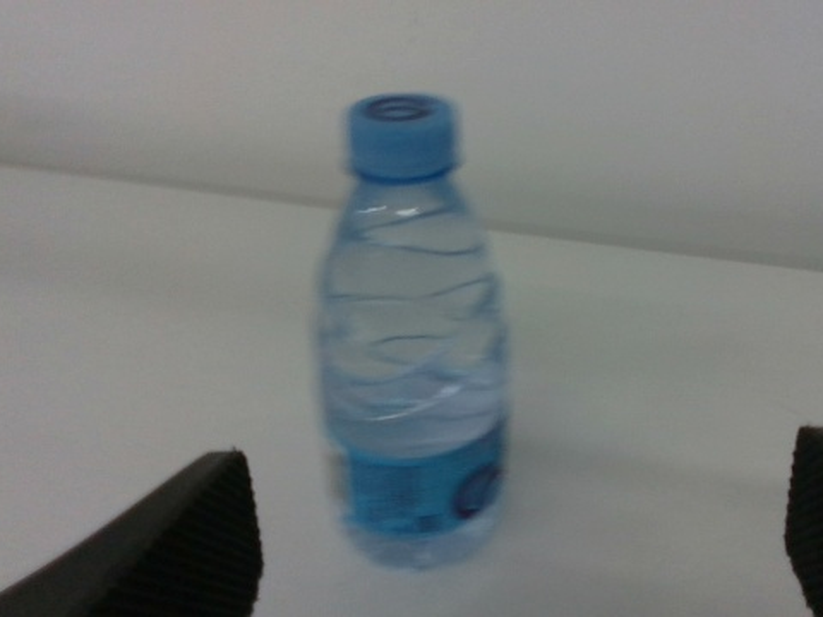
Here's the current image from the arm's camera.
The side offset from the fingertips to the bottle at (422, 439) works out to 2.8 cm left.
To be level with the bottle, the gripper must still advance 11.9 cm.
Laterally, the blue cap lies away from the gripper tips by 3.4 cm left.
